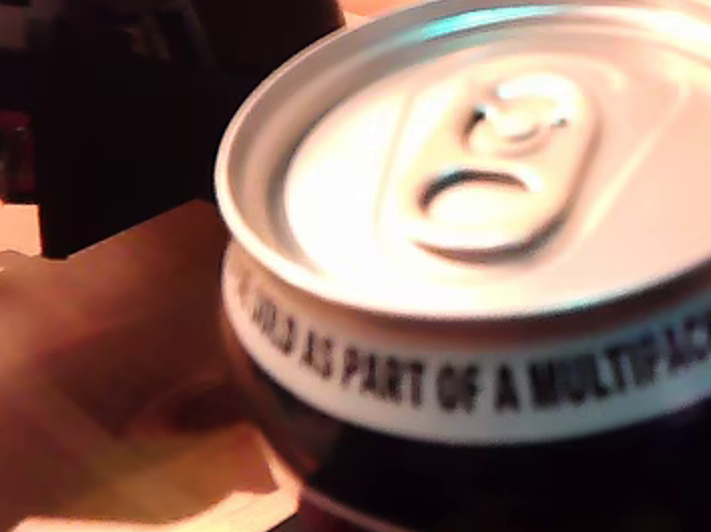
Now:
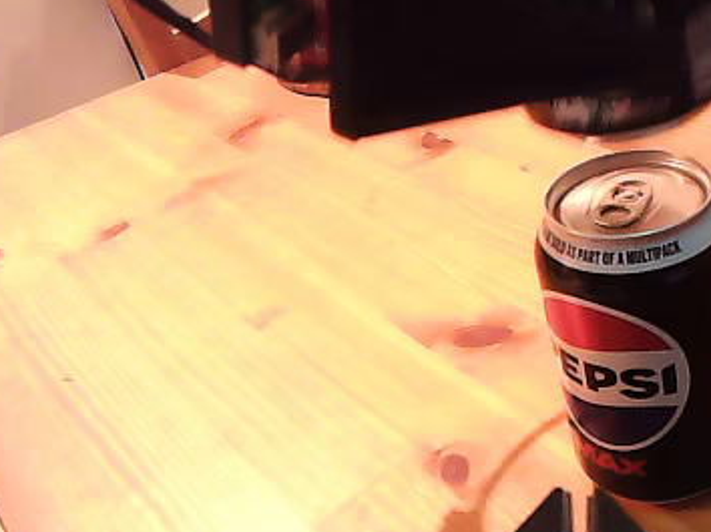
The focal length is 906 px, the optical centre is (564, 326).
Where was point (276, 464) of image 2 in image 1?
out of view
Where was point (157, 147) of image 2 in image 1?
out of view
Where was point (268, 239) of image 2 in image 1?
out of view
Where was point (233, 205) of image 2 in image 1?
out of view
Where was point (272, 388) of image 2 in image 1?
out of view
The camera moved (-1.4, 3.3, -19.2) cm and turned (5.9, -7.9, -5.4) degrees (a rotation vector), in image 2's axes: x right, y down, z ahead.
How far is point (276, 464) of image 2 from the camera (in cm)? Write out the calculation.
Match in image 1: out of view, so can't triangulate
Depth ≈ 37.7 cm
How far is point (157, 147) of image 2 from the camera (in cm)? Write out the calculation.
Match in image 1: out of view, so can't triangulate
Depth ≈ 67.0 cm
